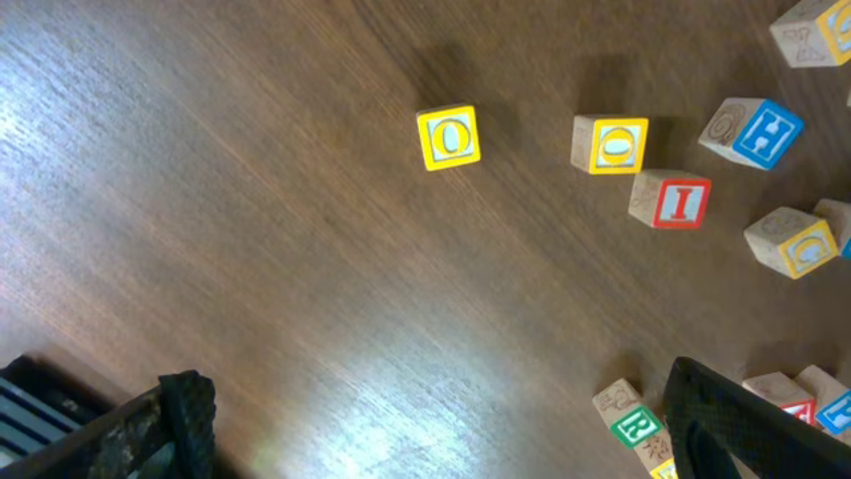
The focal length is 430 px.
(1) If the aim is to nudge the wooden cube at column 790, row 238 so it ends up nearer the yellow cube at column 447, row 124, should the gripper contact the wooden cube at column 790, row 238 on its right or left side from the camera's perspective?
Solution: right
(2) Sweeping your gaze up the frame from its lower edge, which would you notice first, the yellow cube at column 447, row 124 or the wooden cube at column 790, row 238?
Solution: the wooden cube
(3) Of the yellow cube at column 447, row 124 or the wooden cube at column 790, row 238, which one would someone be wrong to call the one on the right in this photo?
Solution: the yellow cube
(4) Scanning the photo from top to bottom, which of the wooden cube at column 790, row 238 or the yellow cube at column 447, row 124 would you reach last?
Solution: the wooden cube
